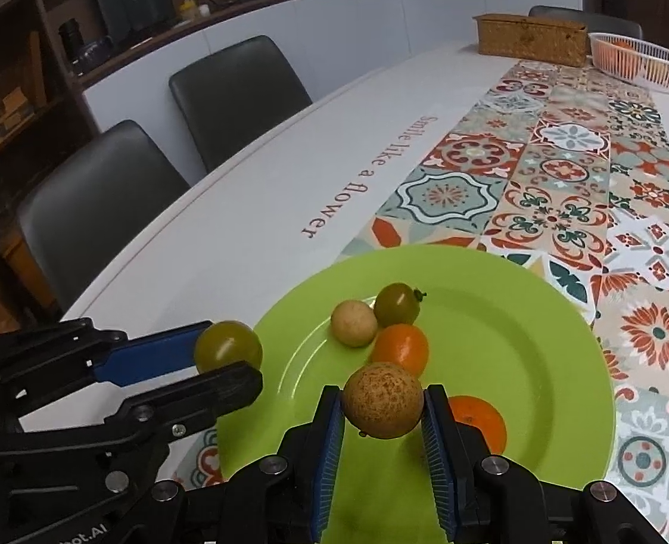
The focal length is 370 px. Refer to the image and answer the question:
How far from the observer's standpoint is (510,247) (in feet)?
0.824

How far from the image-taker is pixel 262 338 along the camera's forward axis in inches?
8.96

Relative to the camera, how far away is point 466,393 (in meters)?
0.179

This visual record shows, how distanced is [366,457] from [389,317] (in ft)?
0.262

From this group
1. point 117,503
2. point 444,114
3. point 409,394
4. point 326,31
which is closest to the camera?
point 117,503

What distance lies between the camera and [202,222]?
40.1 centimetres

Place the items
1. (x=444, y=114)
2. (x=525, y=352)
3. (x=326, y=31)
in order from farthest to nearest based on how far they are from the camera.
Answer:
(x=326, y=31), (x=444, y=114), (x=525, y=352)

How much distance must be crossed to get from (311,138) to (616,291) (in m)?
0.421

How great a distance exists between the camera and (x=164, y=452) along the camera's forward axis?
91 mm

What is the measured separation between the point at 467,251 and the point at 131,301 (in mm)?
316

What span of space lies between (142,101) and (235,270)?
752 mm

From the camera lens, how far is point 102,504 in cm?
6.6

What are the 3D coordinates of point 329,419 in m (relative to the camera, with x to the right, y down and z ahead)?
(-0.002, 0.040, 0.096)

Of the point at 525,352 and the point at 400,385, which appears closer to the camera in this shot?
the point at 400,385

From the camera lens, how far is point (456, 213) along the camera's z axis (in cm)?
29.5

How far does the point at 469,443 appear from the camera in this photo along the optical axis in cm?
8.2

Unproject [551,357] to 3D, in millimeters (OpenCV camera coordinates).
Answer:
(115, 45, 168)

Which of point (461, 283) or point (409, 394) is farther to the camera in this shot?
point (461, 283)

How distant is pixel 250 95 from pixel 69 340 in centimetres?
94.5

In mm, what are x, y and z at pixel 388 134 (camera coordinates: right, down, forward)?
(64, -175, 440)

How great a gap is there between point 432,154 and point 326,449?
359mm

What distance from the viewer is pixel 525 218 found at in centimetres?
27.1

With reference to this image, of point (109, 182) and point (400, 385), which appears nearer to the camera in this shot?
point (400, 385)
